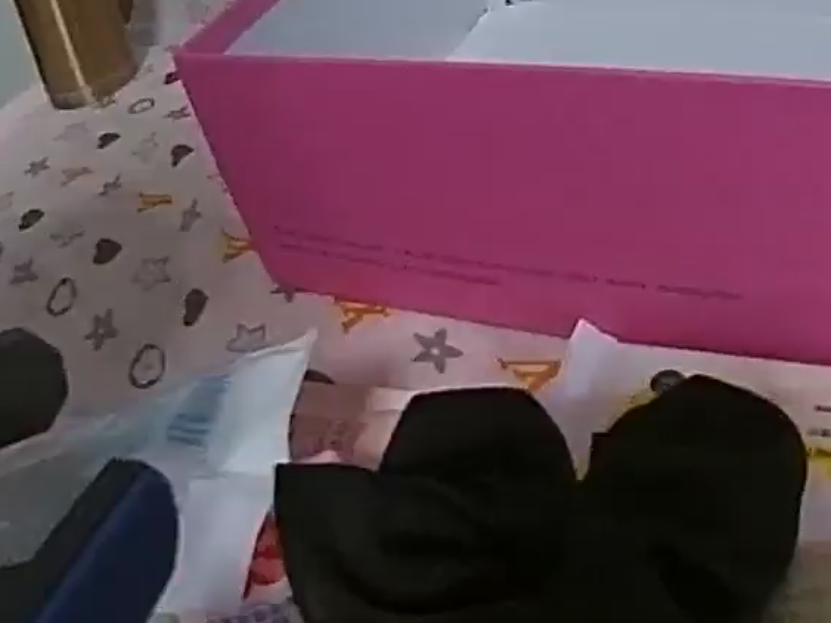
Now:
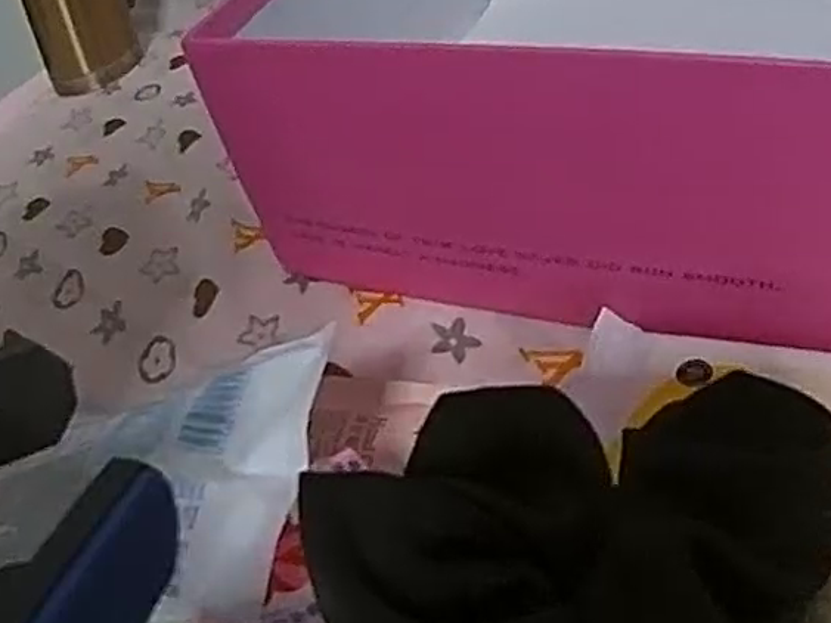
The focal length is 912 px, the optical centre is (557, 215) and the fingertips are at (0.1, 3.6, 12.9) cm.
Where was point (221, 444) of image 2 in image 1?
[206, 443]
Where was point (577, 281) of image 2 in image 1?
[554, 292]
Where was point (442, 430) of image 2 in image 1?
[413, 430]
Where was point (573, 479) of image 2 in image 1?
[539, 478]
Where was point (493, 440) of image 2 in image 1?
[463, 441]
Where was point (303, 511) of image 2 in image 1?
[279, 506]
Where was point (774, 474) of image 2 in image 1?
[734, 477]
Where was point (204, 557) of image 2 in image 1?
[192, 556]
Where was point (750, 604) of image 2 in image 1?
[710, 602]
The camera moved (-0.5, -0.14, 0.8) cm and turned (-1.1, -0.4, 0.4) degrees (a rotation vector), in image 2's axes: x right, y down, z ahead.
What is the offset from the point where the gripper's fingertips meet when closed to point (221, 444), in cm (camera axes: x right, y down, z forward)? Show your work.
Same point in image 1: (206, 443)
Lens distortion: too large to triangulate
Depth by eye ≈ 19.8 cm
Right of the camera ≈ -7.8 cm
Down from the camera ≈ 5.3 cm
From the fingertips = (right, down, depth) - fingertips = (-7.8, 5.3, 19.8) - (0.1, 3.6, 12.9) = (-7.9, 1.7, 6.9) cm
Would closing now pinch that exact spot? no
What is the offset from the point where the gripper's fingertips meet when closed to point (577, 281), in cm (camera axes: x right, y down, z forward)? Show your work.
Same point in image 1: (554, 292)
Lens distortion: too large to triangulate
Depth by eye ≈ 28.3 cm
Right of the camera = (x - centre x) × depth / focal length = (577 - 557) × 28.3 / 912 = 0.6 cm
Down from the camera = (y - centre y) × depth / focal length = (281 - 215) × 28.3 / 912 = 2.0 cm
From the fingertips = (right, down, depth) - fingertips = (0.6, 2.0, 28.3) - (0.1, 3.6, 12.9) = (0.5, -1.6, 15.4) cm
Would closing now pinch that exact spot? no
